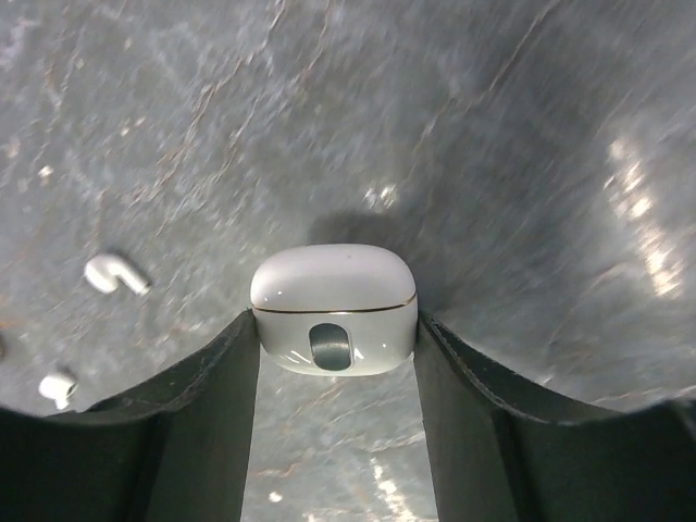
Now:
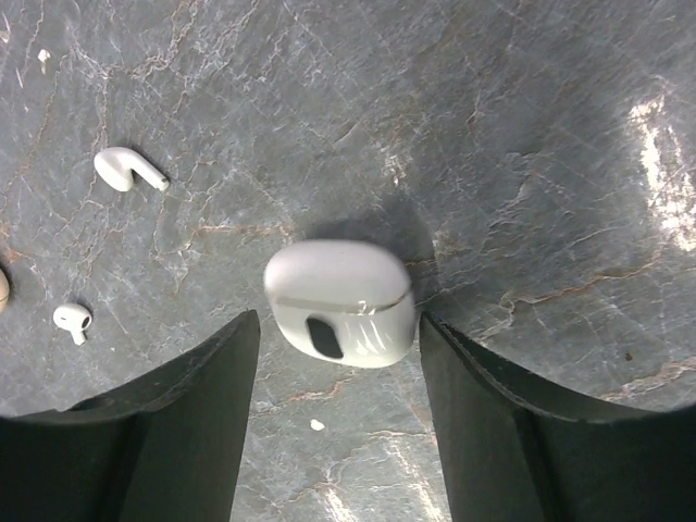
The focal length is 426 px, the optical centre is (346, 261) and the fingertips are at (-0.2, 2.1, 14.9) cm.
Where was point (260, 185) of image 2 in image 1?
[228, 302]
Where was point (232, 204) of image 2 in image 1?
[204, 312]
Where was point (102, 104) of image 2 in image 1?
[95, 217]
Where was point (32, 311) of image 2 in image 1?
[20, 372]
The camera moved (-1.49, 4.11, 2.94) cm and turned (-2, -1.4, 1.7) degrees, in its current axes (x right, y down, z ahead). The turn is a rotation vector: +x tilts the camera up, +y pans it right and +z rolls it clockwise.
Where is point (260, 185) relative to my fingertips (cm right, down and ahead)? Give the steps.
Same point in image 1: (228, 302)
Lens distortion: small
With the camera's turn undone = (228, 302) rotated by (2, 1.4, -1.7) degrees = (240, 290)
Disparity in y = 290 - 185 = 105 px
Pixels from centre = 290 - 261 = 29 px
Depth = (focal length * move down - pixels from centre * move ahead) / disparity = (426 * 4.11 - 29 * 2.94) / 105 = (1750.86 - 85.26) / 105 = 1665.6 / 105 = 15.9 cm
Right of the camera = (x - centre x) * depth / focal length = (260 - 346) * 15.9 / 426 = -3.2 cm
Down from the camera = (y - centre y) * depth / focal length = (185 - 261) * 15.9 / 426 = -2.8 cm
From the fingertips = (right, down, depth) - fingertips = (-3.2, -2.8, 15.9) - (-0.2, 2.1, 14.9) = (-3.0, -4.9, 1.0) cm
If I closed now, would that point be between the fingertips? no
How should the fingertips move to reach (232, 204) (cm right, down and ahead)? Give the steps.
Same point in image 1: (204, 312)
Lens distortion: small
With the camera's turn undone = (204, 312) rotated by (2, 1.4, -1.7) degrees = (217, 301)
Disparity in y = 301 - 204 = 97 px
Pixels from centre = 301 - 261 = 40 px
Depth = (focal length * move down - pixels from centre * move ahead) / disparity = (426 * 4.11 - 40 * 2.94) / 97 = (1750.86 - 117.6) / 97 = 1633.26 / 97 = 16.8 cm
Right of the camera = (x - centre x) * depth / focal length = (232 - 346) * 16.8 / 426 = -4.5 cm
Down from the camera = (y - centre y) * depth / focal length = (204 - 261) * 16.8 / 426 = -2.2 cm
From the fingertips = (right, down, depth) - fingertips = (-4.5, -2.2, 16.8) - (-0.2, 2.1, 14.9) = (-4.3, -4.3, 1.9) cm
If I closed now, would that point be between the fingertips? no
